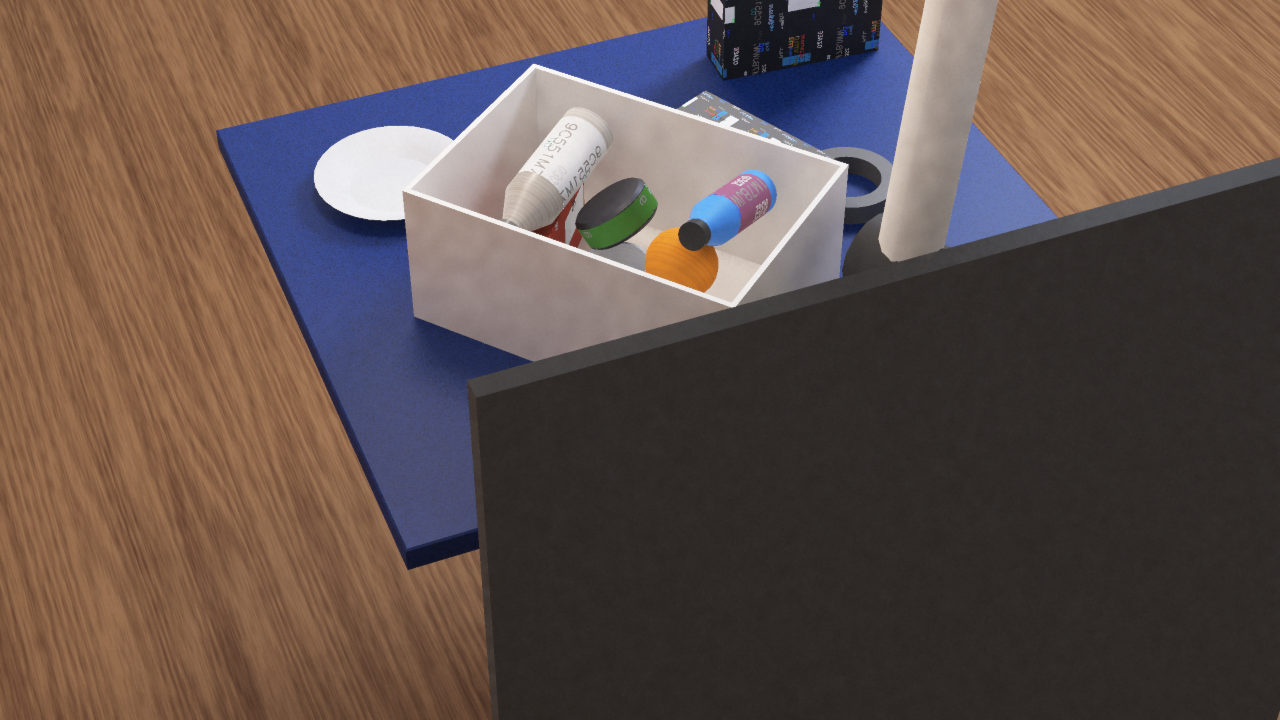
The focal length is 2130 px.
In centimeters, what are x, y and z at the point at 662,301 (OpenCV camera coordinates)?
(2.2, -5.7, 207.9)

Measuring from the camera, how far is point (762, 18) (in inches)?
101.14

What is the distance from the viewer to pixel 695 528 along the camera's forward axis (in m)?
1.69

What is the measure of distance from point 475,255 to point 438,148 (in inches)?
13.62

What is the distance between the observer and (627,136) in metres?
2.33

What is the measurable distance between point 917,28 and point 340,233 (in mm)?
1997

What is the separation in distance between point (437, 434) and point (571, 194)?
0.960ft

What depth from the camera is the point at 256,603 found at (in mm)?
3027

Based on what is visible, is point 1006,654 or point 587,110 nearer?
point 1006,654

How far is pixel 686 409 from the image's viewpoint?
1.60m

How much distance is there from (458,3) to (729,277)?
200.3 centimetres

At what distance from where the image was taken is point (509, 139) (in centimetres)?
233.5

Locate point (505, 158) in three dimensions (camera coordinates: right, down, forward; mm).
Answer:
(-148, -222, 2342)

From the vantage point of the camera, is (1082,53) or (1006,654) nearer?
(1006,654)

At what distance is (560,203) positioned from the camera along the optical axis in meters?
2.21

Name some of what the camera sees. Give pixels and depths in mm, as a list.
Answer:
- can (616,213): 2177 mm

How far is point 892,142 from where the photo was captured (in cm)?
251.8

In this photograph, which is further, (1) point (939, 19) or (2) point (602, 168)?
(2) point (602, 168)
